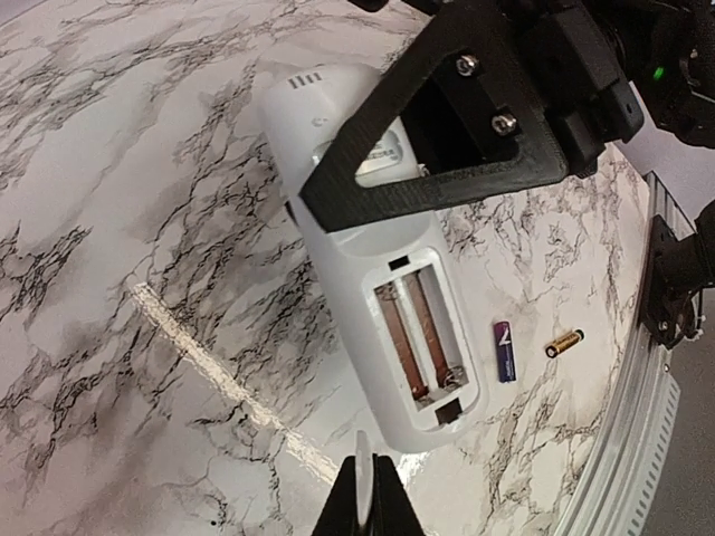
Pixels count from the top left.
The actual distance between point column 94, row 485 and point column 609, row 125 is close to 27.8 centimetres.
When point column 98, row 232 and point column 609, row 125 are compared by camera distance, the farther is point column 98, row 232.
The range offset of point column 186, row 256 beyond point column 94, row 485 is 6.3 centimetres.
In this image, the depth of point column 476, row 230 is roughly 28.7 centimetres.
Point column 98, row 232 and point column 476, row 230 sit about 26.9 centimetres from each other.
